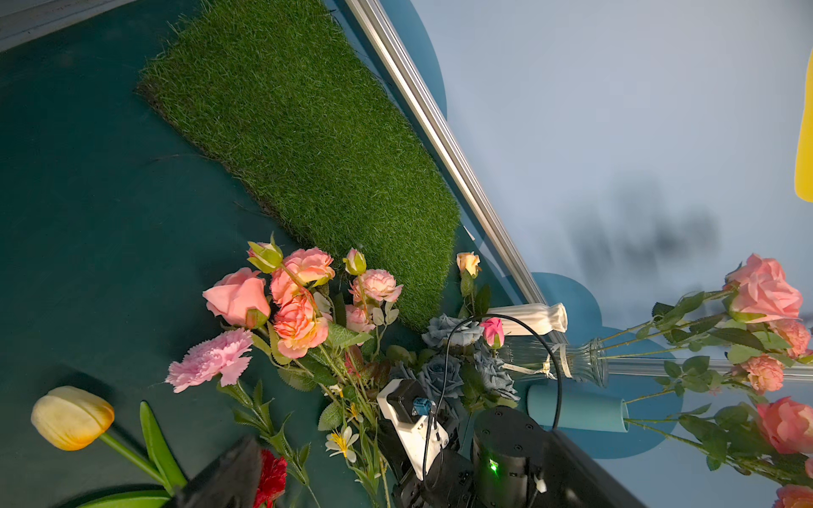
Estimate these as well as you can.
[request] Which half of the photo would you search to find the red carnation at pixel (275,466), left or right?
[reply] left
[request] If the image were cropped to keep only x < width / 2, would the red carnation at pixel (275,466) be cut out?
[reply] no
[request] Which is safer from a crop that removes the top part of the photo, the red carnation at pixel (275,466) or the pink carnation at pixel (377,282)?
[reply] the red carnation
